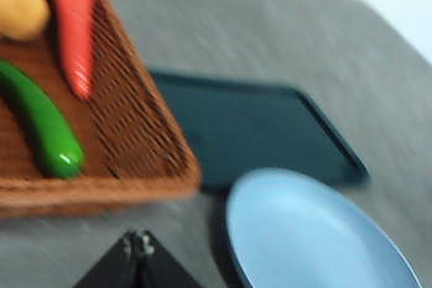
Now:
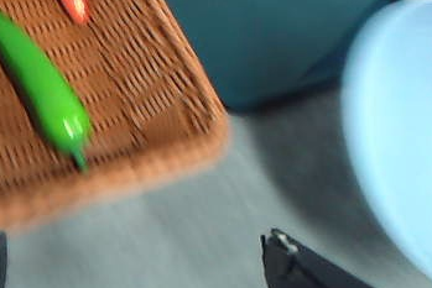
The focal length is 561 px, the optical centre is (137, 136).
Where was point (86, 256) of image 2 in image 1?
[64, 272]
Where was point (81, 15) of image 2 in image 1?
[84, 93]
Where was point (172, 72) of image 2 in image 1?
[156, 134]
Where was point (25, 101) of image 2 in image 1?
[31, 139]
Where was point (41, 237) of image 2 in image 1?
[27, 248]
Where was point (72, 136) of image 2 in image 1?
[68, 162]
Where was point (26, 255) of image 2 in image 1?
[12, 259]
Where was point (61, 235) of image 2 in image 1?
[44, 250]
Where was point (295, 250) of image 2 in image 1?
on the gripper
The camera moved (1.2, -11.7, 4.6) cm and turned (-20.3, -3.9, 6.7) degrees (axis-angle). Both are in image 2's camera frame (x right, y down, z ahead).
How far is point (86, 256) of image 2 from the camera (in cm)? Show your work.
In image 1: (64, 272)
Lens distortion: small
Without the rotation = (64, 272) rotated by (20.3, 3.9, -6.7) degrees = (108, 76)
Disparity in y = 76 - 256 = -180 px
Pixels from centre = 76 - 136 = -60 px
Depth = (focal length * move down - pixels from centre * move ahead) / disparity = (561 * (-11.7) - (-60) * 4.6) / (-180) = (-6563.7 - (-276)) / (-180) = -6287.7 / (-180) = 34.9 cm
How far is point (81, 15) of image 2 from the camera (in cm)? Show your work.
In image 1: (84, 93)
Lens distortion: small
Without the rotation = (84, 93) rotated by (20.3, 3.9, -6.7) degrees = (102, -116)
Disparity in y = -116 - 15 = -131 px
Pixels from centre = -116 - 136 = -252 px
Depth = (focal length * move down - pixels from centre * move ahead) / disparity = (561 * (-11.7) - (-252) * 4.6) / (-131) = (-6563.7 - (-1159.2)) / (-131) = -5404.5 / (-131) = 41.3 cm
